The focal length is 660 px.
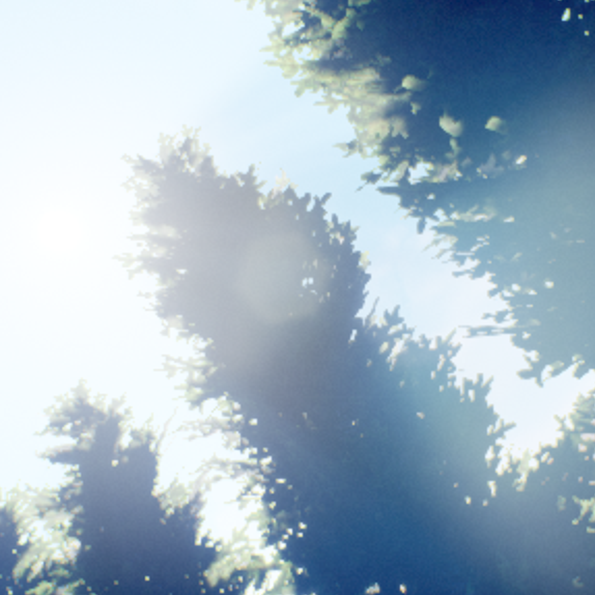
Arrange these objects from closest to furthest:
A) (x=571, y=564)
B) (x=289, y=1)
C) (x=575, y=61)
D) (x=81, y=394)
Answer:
1. (x=575, y=61)
2. (x=571, y=564)
3. (x=289, y=1)
4. (x=81, y=394)

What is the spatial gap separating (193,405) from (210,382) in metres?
1.06

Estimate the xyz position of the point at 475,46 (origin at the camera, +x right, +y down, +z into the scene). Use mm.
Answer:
(1903, -2661, 6839)

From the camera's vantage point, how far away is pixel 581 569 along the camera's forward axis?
704cm

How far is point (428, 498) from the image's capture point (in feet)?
25.9

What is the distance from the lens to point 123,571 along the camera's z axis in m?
11.3

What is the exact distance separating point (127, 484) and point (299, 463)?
5.69 meters

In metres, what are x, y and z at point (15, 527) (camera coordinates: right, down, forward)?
(-6.49, 5.32, 16.04)

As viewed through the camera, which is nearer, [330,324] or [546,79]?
[546,79]

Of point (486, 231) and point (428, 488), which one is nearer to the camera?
point (486, 231)

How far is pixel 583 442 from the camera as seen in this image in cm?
773

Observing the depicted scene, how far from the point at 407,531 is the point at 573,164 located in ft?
15.1

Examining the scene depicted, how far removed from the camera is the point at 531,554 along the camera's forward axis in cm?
765

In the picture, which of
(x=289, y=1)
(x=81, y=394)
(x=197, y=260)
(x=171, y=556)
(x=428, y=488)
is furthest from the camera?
(x=81, y=394)

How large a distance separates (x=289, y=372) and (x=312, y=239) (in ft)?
6.53

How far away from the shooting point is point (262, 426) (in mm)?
8330

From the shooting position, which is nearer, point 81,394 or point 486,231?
point 486,231

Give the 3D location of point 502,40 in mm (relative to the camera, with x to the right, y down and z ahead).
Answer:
(2140, -2669, 6673)

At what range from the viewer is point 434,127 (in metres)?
7.05

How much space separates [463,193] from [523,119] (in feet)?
6.14

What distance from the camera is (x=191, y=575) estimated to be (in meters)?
11.8

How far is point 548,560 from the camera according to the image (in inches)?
298

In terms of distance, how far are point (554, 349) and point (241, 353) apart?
178 inches
